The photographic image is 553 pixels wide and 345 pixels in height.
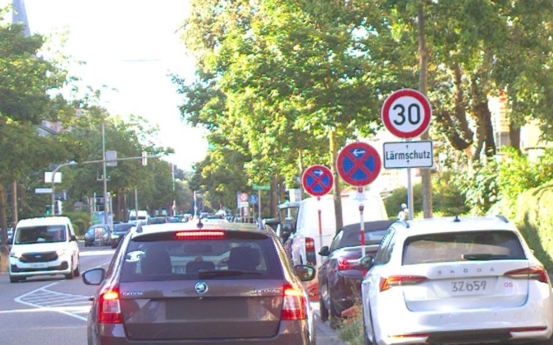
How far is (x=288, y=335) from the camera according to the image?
15.7 metres

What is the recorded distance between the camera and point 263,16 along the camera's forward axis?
47355 millimetres

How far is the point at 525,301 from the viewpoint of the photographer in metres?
20.4

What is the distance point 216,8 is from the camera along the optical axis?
49.4 metres

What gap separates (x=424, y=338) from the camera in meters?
20.5

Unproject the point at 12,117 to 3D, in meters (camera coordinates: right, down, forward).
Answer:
(-7.91, -1.63, 65.70)

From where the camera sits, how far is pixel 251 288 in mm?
15690

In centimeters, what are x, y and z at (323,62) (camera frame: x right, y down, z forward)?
(88, -205, 4122)

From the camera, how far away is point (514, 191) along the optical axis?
50.1 m

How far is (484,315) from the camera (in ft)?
67.2

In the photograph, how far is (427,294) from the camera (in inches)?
812
